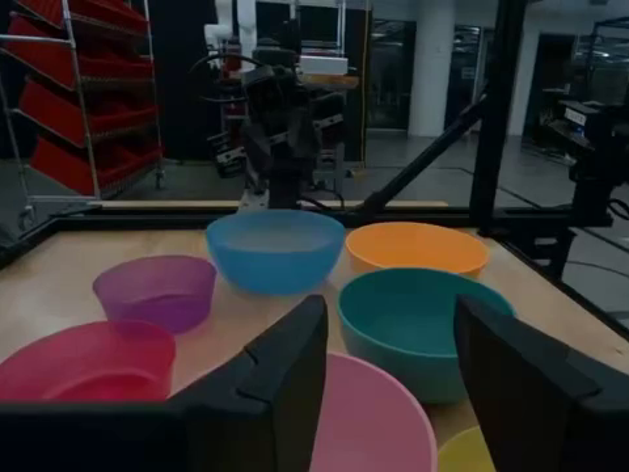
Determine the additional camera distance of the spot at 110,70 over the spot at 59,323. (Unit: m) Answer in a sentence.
Subtracting the depth of the spot at 59,323 from that of the spot at 110,70 gives 2.558 metres.
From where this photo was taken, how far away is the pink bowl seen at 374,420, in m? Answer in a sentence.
The pink bowl seen at 374,420 lies at roughly 0.264 metres from the camera.
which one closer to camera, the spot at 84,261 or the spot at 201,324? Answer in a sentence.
Looking at the spot at 84,261 and the spot at 201,324, what sits nearer the lens is the spot at 201,324.
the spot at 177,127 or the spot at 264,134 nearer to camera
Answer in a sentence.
Between the spot at 264,134 and the spot at 177,127, the nearer to the camera turns out to be the spot at 264,134.
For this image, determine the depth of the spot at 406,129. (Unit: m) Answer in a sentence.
Judging by eye, the spot at 406,129 is 4.999 metres from the camera.
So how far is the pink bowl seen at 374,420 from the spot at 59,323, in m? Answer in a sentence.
Measured point to point, the pink bowl seen at 374,420 and the spot at 59,323 are 0.360 metres apart.
